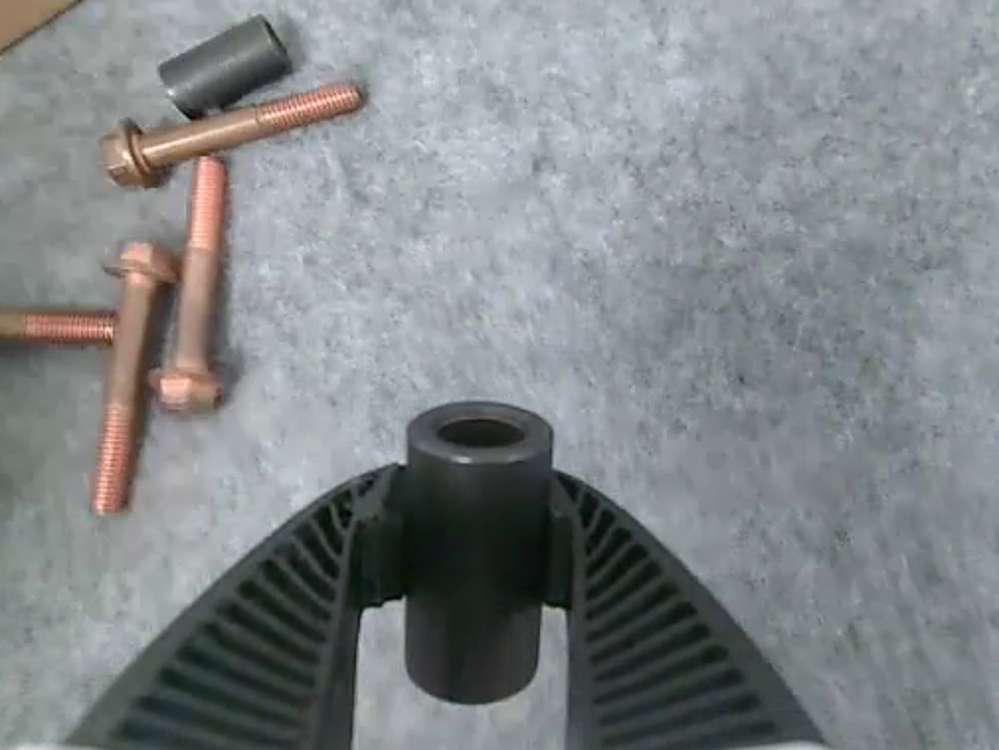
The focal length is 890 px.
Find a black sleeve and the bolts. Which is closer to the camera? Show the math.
Black sleeve: pixel (475, 555), depth ≈ 11.3 cm
Bolts: pixel (190, 278), depth ≈ 25.1 cm
Compare the depths: 11.3 < 25.1
Closer to the camera: black sleeve
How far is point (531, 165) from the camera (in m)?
0.257
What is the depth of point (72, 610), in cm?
24.4
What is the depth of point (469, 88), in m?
0.265
